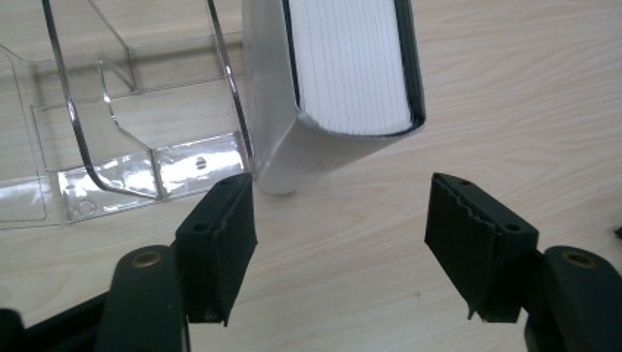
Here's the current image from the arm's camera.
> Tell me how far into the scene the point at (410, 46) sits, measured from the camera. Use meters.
0.095 meters
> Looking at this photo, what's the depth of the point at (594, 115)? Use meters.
0.378 meters
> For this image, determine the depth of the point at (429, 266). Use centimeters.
31.9 centimeters
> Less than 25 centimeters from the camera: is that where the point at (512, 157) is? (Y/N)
N
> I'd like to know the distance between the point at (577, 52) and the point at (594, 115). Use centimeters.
7.9 centimeters
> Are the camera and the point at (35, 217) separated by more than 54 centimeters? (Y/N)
N
